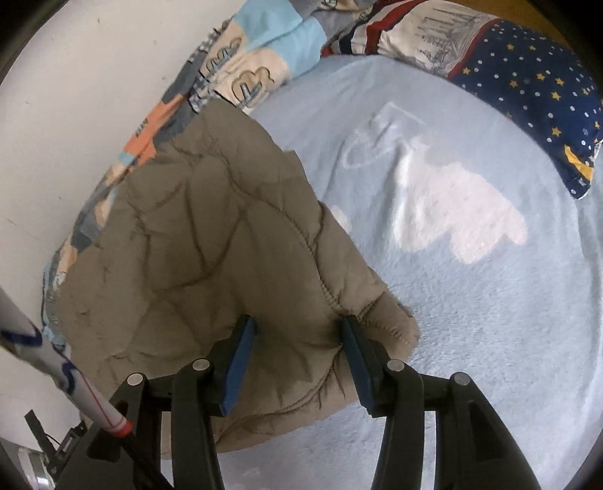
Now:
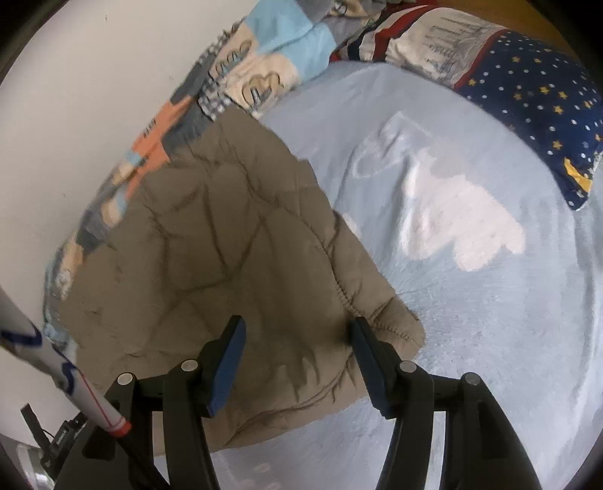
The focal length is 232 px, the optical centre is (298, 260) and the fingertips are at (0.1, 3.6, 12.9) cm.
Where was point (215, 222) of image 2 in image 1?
[196, 217]
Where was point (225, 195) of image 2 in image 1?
[205, 189]
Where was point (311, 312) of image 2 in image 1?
[296, 311]
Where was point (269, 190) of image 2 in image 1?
[251, 182]
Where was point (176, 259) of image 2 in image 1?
[157, 257]
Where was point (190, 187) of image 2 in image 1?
[173, 182]
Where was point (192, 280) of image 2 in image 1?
[172, 278]
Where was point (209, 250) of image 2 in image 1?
[188, 247]
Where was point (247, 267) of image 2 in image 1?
[226, 264]
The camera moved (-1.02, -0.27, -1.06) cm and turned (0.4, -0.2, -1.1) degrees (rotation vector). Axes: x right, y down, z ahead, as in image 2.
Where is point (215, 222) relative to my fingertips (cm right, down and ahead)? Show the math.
In image 1: (196, 217)
Lens distortion: too large to triangulate
Estimated depth ≈ 16.4 cm
Right of the camera ≈ -6.1 cm
Down from the camera ≈ -2.8 cm
Offset = (right, down, depth) - fingertips = (-6.1, -2.8, 16.4) - (0.1, 3.6, 12.9) = (-6.2, -6.4, 3.5) cm
Would closing now pinch that exact spot? no
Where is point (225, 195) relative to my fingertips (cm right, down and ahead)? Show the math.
In image 1: (205, 189)
Lens distortion: too large to triangulate
Estimated depth ≈ 17.1 cm
Right of the camera ≈ -5.7 cm
Down from the camera ≈ -5.1 cm
Offset = (right, down, depth) - fingertips = (-5.7, -5.1, 17.1) - (0.1, 3.6, 12.9) = (-5.8, -8.7, 4.2) cm
Would closing now pinch that exact spot? no
